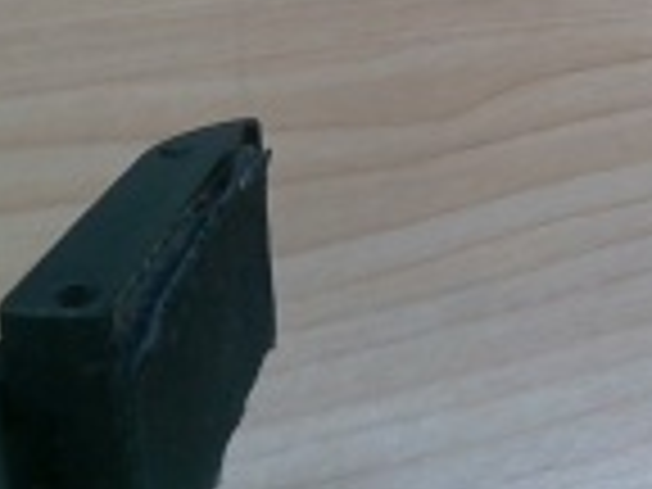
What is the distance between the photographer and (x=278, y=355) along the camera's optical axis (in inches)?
6.48

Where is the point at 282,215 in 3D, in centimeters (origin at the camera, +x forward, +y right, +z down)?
(17.7, -0.7, -0.5)

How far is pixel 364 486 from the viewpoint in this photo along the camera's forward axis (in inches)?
6.05

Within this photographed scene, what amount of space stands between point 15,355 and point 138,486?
1.3 centimetres

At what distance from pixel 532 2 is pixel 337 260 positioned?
0.230ft

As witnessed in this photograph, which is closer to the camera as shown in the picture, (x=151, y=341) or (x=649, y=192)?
(x=151, y=341)

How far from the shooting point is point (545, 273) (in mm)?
167

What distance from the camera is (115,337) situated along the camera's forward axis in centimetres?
7.2

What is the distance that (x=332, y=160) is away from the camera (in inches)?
7.13

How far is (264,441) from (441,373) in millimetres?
29

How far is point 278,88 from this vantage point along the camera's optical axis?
19.0 centimetres

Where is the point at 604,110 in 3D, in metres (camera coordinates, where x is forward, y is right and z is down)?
(0.182, 0.053, -0.025)

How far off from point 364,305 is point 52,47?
0.08m

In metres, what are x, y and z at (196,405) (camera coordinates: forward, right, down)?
(0.086, -0.010, 0.013)

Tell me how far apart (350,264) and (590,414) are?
0.05 metres

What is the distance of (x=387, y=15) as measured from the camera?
196 mm

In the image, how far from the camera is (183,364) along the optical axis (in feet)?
0.27

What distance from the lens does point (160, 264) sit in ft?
0.26

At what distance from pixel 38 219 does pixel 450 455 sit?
0.08m
